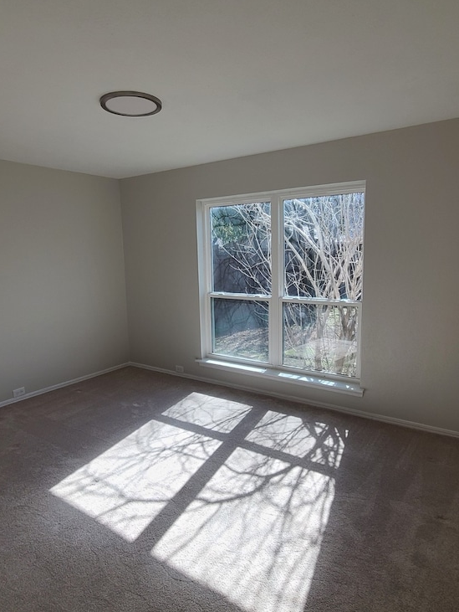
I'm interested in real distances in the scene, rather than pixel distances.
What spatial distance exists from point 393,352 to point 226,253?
2.01 m

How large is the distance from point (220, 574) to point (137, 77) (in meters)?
2.58

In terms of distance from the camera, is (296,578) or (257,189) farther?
(257,189)

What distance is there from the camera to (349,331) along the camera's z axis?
3.60 m

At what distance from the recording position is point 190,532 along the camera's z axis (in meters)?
2.10

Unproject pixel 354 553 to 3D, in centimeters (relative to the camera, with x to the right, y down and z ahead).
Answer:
(64, 128, 195)

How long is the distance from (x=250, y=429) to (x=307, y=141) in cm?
258

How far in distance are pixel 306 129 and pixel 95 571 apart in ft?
10.5

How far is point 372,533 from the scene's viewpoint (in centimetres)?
209

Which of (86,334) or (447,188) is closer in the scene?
(447,188)

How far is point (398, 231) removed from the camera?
10.3 ft

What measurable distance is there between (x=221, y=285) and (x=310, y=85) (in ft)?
8.11

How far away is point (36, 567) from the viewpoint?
1.88 m

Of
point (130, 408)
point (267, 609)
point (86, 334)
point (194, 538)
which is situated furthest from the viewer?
point (86, 334)

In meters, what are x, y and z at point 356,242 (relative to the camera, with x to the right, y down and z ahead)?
(1.16, -0.58, 3.45)

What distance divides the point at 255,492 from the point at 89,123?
2804 millimetres

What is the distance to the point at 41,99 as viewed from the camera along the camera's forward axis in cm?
223

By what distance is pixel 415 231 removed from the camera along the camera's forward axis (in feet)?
10.1

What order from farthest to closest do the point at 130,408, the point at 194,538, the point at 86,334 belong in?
the point at 86,334, the point at 130,408, the point at 194,538

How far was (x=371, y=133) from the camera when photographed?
3.15 metres

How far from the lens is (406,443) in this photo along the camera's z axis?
302cm

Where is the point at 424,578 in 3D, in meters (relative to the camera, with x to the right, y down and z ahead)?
(0.92, 1.29, 1.80)

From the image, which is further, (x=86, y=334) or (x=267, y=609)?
(x=86, y=334)
